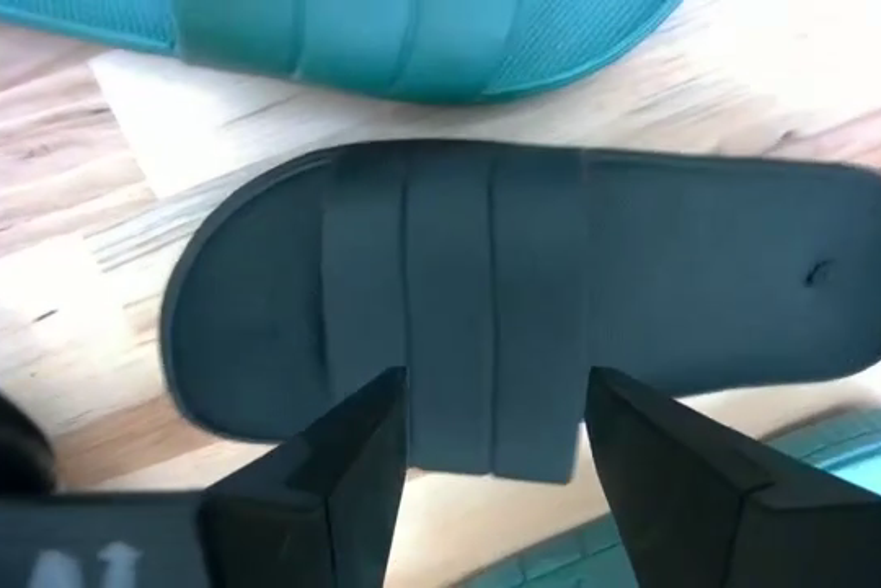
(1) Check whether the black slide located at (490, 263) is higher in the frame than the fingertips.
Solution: Yes.
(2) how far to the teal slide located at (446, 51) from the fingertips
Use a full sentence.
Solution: The separation between the fingertips and the teal slide located at (446, 51) measures 8.0cm.
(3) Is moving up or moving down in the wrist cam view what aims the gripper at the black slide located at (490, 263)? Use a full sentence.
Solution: Per the wrist feed, pointing the jaws at the black slide located at (490, 263) needs a move up.
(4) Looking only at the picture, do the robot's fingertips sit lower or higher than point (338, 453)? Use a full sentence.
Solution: The robot's fingertips are higher in the picture.
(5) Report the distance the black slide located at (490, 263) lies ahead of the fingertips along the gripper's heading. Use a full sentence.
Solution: The fingertips would come level with the black slide located at (490, 263) after a forward move of 2.9cm.
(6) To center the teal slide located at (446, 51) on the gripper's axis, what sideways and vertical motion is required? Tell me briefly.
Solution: It's 1.2cm left and 6.8cm up in the gripper's frame.
